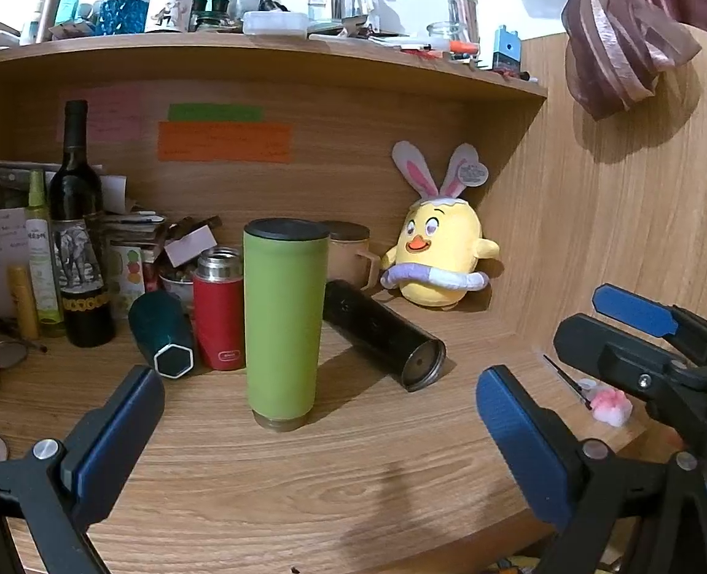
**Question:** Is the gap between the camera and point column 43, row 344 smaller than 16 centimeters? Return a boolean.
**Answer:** false

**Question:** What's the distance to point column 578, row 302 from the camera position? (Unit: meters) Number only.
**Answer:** 0.434

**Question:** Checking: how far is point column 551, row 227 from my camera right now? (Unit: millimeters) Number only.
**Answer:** 473

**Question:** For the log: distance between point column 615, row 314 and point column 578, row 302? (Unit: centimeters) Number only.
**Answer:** 27.9

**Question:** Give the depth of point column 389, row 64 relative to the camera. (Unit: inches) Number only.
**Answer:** 14.5

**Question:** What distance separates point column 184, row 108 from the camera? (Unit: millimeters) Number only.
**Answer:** 483

